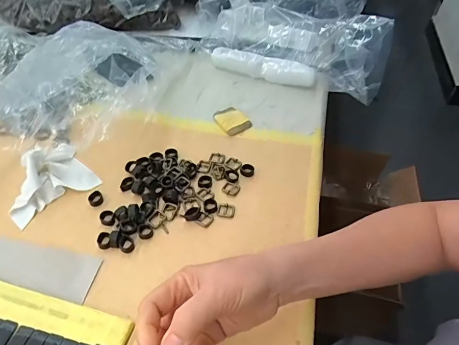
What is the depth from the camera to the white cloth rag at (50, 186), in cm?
46.8
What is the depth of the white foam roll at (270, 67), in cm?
66.7
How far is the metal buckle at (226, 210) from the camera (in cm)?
46.0
